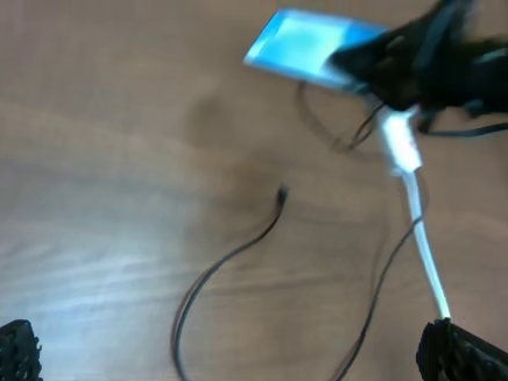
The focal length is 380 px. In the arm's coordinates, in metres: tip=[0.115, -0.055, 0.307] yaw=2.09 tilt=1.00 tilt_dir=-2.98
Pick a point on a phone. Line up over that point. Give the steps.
Phone: pixel (304, 34)
Going straight down, the gripper lands at: (54, 375)
Gap right in the image: about 0.168 m
Gap up in the image: about 0.346 m
Image right, in the arm's axes = (cos(yaw), sin(yaw)) = (cos(2.09), sin(2.09)) = (-0.496, 0.868)
Image up, in the arm's axes = (-sin(yaw), cos(yaw)) = (-0.868, -0.496)
Move = gap right * image right + gap up * image up = 0.168 * (-0.496, 0.868) + 0.346 * (-0.868, -0.496) = (-0.384, -0.026) m
Goal = tip + move = (0.115, -0.055) + (-0.384, -0.026) = (-0.269, -0.081) m
Length of the move = sqrt((-0.384)^2 + (-0.026)^2) = 0.385 m
Already lined up (within 0.02 m)? 0.385 >= 0.02, so no
